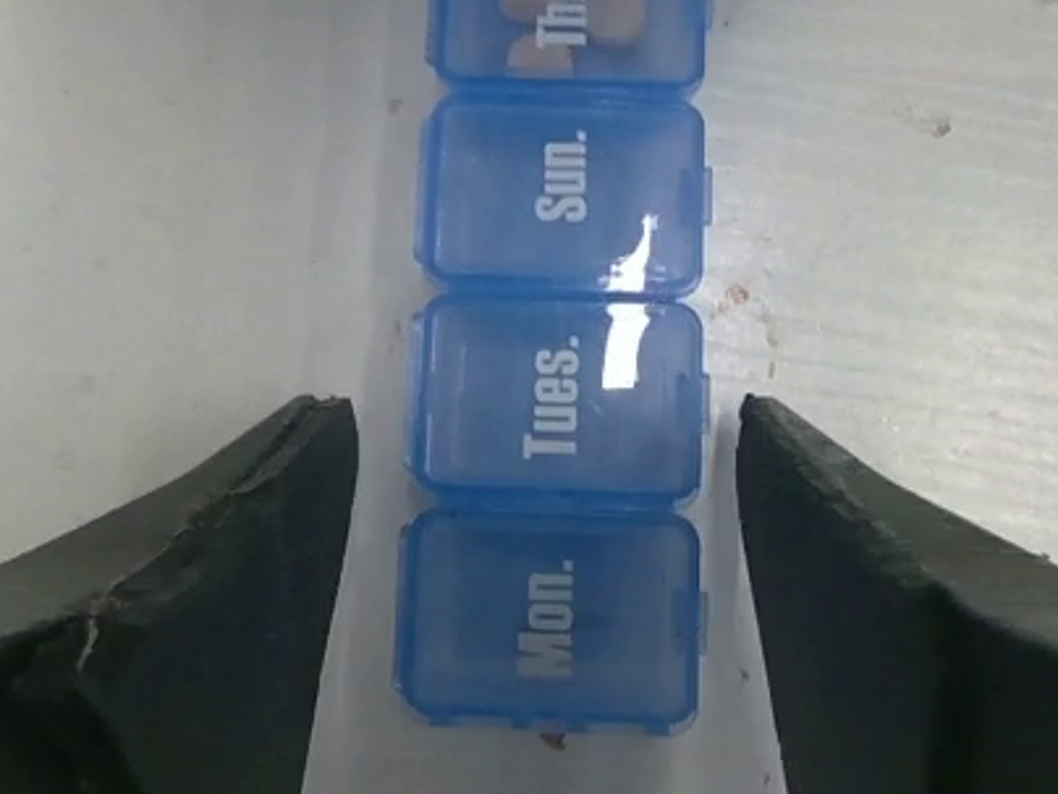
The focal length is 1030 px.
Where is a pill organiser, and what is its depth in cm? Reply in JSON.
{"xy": [543, 622], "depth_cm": 13.4}
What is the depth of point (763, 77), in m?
0.17
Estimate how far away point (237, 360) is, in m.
0.16
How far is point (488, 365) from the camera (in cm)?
13.8
